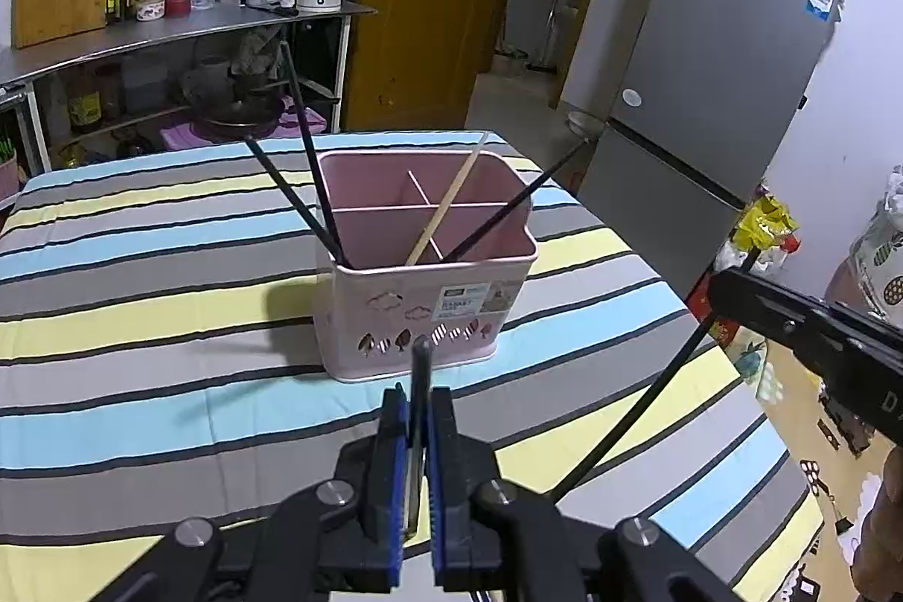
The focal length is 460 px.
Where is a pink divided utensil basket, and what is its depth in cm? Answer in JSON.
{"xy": [428, 309], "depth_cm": 31.3}
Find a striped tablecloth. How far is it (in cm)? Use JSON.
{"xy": [123, 309], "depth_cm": 33.7}
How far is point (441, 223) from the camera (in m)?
0.320
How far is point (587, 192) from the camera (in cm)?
135.7
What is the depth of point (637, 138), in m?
1.161
